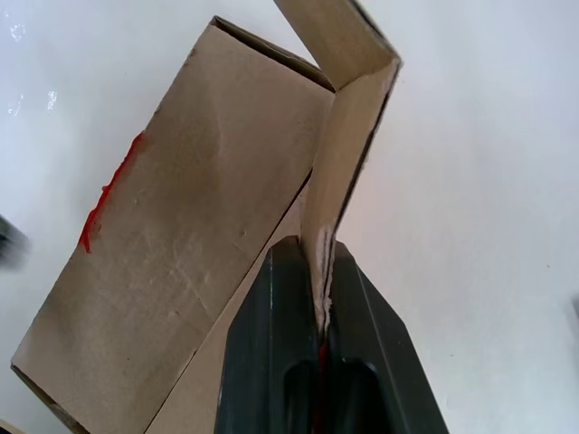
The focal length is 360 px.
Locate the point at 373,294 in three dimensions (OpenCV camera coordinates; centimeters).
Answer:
(1.7, 1.5, 6.9)

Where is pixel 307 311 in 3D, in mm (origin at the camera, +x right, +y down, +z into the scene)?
(4, 17, 63)

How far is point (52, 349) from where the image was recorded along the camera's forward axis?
0.123m

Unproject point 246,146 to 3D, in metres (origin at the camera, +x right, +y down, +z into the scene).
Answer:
(-0.012, -0.022, 0.112)

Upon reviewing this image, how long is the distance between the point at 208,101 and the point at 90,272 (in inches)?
2.71

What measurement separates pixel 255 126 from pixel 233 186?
0.020 m

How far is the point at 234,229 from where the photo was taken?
112mm

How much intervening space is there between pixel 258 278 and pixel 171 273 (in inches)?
2.11

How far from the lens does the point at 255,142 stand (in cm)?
11.1

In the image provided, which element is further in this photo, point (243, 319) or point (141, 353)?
point (141, 353)

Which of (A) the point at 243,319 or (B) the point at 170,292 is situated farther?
(B) the point at 170,292

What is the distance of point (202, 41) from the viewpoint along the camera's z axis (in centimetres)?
11.2

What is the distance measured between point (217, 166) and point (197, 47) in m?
0.038

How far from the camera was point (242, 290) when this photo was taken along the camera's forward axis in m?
0.112

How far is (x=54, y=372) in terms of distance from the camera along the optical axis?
0.403 feet

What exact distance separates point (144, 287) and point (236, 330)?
0.064 m

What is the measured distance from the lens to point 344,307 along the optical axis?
2.55 inches

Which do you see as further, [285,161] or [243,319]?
[285,161]

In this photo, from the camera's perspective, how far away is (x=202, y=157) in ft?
0.371

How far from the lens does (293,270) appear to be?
0.071 metres
